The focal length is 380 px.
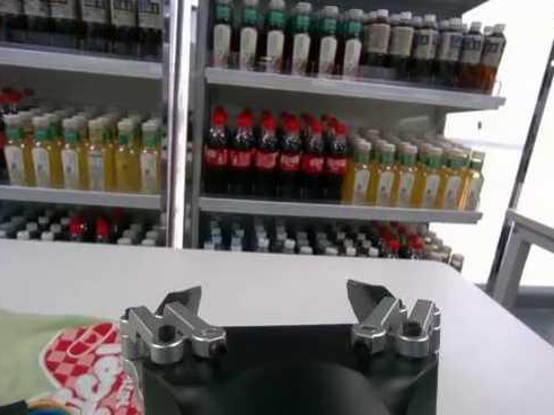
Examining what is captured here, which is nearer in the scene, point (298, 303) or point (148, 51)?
point (298, 303)

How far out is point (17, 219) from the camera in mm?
1164

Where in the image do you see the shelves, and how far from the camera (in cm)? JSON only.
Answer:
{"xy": [343, 210], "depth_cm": 112.0}

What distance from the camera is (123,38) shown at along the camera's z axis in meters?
0.997

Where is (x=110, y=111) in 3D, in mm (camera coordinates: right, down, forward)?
(-559, -322, 1237)

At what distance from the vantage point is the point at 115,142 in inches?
41.17

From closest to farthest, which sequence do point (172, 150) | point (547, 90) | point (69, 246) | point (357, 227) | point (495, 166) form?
point (69, 246), point (172, 150), point (547, 90), point (357, 227), point (495, 166)

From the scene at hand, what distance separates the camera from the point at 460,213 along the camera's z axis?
1177 mm

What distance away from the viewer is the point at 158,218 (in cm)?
128.5

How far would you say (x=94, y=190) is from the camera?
104.8 cm

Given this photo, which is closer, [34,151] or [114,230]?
[34,151]

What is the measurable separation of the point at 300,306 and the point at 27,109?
112.0 centimetres

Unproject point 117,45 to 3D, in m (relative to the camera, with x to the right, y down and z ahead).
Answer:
(-0.429, -0.435, 0.997)

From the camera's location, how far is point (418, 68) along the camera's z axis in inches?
43.17

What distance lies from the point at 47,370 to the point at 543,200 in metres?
2.214

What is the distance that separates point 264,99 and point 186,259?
931 mm

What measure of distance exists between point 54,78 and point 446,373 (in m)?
1.405

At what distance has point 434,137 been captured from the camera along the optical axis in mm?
1386
